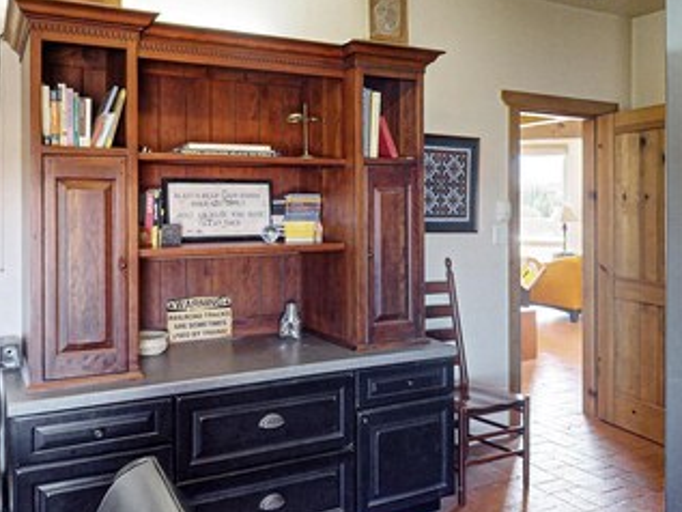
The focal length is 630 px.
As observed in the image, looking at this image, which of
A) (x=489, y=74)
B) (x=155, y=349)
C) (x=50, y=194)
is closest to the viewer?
(x=50, y=194)

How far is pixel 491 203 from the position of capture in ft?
12.8

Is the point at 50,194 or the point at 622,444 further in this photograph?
the point at 622,444

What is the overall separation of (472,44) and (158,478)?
3.34m

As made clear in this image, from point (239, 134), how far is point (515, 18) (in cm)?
202

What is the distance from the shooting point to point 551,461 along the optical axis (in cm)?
377

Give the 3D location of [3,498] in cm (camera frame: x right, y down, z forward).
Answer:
(-117, 83, 210)

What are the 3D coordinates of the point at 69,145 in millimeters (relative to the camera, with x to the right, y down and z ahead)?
(-968, -395, 2096)

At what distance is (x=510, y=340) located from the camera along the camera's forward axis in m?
4.03

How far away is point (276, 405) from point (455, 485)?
44.0 inches

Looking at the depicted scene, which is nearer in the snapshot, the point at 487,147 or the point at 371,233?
the point at 371,233

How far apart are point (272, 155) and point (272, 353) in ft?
2.82

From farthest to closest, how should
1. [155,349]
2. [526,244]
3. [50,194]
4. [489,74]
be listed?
[526,244] > [489,74] > [155,349] > [50,194]

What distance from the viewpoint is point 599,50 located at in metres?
4.26

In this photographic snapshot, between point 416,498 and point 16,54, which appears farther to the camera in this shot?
point 416,498

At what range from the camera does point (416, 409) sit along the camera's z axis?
287 cm

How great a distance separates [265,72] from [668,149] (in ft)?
5.56

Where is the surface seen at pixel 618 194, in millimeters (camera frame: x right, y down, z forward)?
(1733, -413, 4276)

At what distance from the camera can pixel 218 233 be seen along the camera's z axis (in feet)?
9.24

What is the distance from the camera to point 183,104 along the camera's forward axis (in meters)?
2.75

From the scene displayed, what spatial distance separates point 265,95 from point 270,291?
0.95 metres

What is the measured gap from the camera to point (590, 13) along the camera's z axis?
4212 millimetres

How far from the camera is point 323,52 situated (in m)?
2.70
